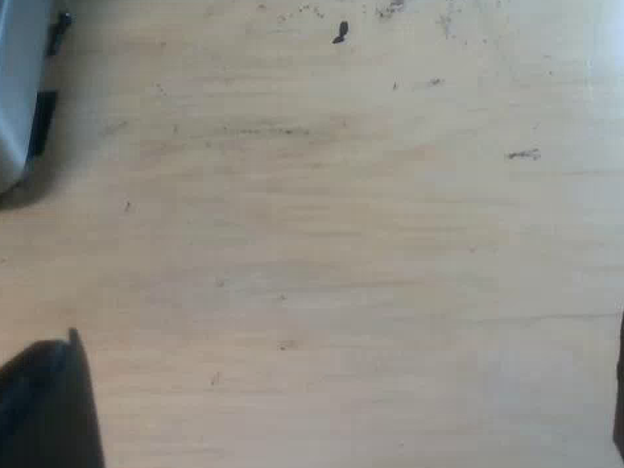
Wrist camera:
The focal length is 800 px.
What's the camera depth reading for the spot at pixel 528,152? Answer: 0.320 meters.
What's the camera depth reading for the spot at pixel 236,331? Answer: 0.305 meters.
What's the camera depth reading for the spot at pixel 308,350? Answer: 0.296 meters.
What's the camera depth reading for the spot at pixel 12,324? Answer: 0.324 meters.
